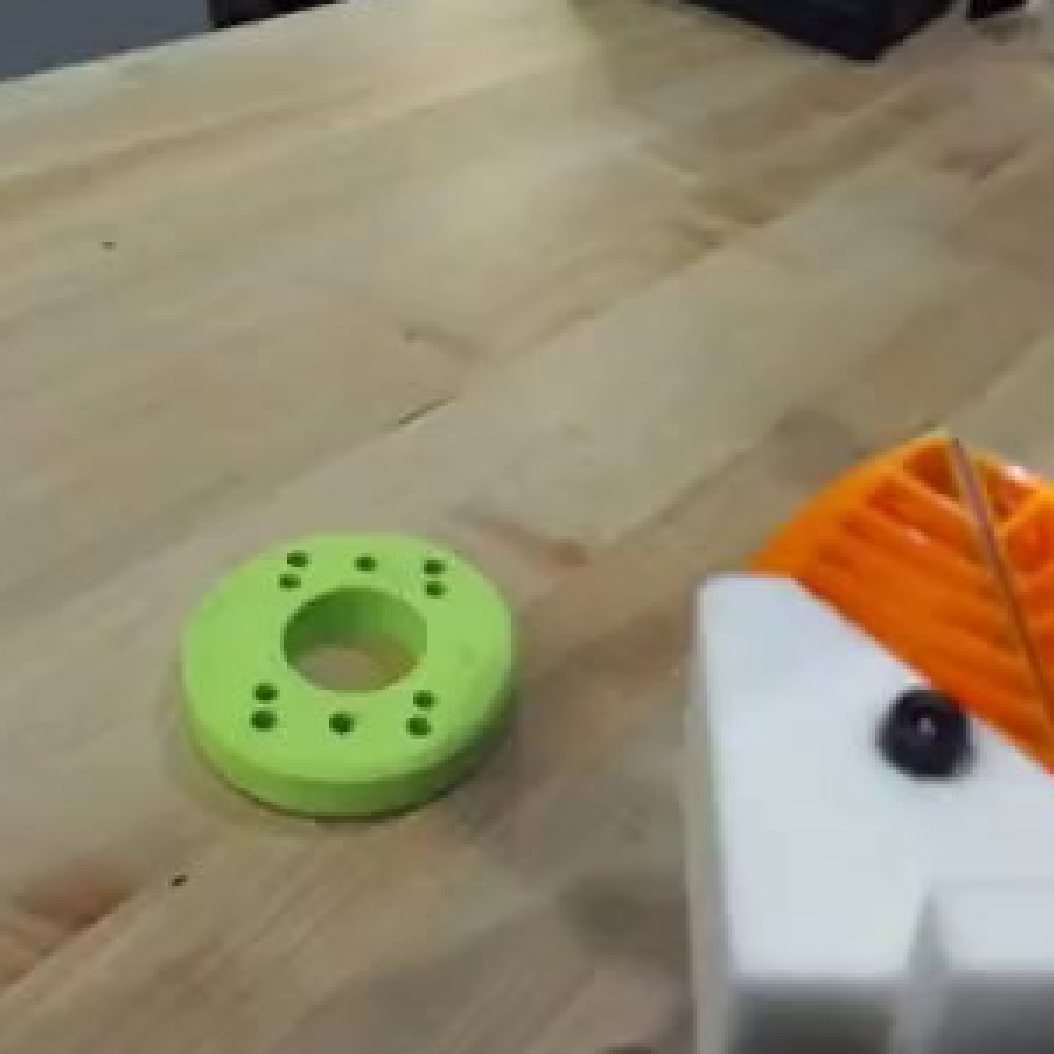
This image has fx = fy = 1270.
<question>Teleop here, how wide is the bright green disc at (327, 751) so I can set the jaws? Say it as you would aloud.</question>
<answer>eight centimetres</answer>
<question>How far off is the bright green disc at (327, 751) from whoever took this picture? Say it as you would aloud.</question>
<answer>thirty-one centimetres</answer>
